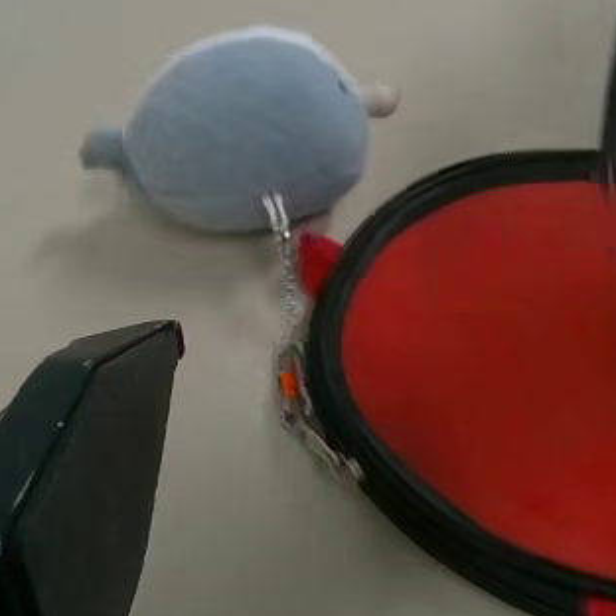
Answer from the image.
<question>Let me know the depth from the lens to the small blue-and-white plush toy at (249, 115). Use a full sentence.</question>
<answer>Relative to the camera, the small blue-and-white plush toy at (249, 115) sits at a depth of 23.9 cm.</answer>
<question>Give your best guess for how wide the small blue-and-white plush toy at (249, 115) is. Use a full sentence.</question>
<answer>The breadth of the small blue-and-white plush toy at (249, 115) is about 6.9 cm.</answer>
